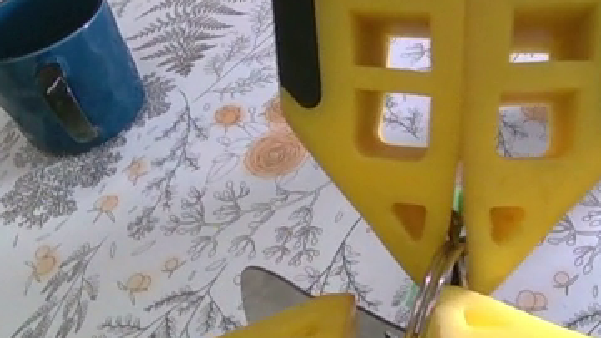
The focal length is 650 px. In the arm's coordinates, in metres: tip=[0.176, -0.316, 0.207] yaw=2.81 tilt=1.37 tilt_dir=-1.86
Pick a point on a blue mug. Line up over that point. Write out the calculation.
Blue mug: pixel (49, 54)
Spot straight below the gripper: below the image
Gap right in the image ≈ -0.213 m
Gap up in the image ≈ 0.251 m
Image right, in the arm's axes = (cos(yaw), sin(yaw)) = (cos(2.81), sin(2.81)) = (-0.946, 0.326)
Image up, in the arm's axes = (-sin(yaw), cos(yaw)) = (-0.326, -0.946)
Move = gap right × image right + gap up × image up = -0.213 × (-0.946, 0.326) + 0.251 × (-0.326, -0.946) = (0.120, -0.307) m
Target = tip + move = (0.176, -0.316) + (0.120, -0.307) = (0.296, -0.623) m
Length of the move = √(0.120² + (-0.307)²) = 0.330 m
Already lined up (within 0.02 m)? 0.330 ≥ 0.02, so no
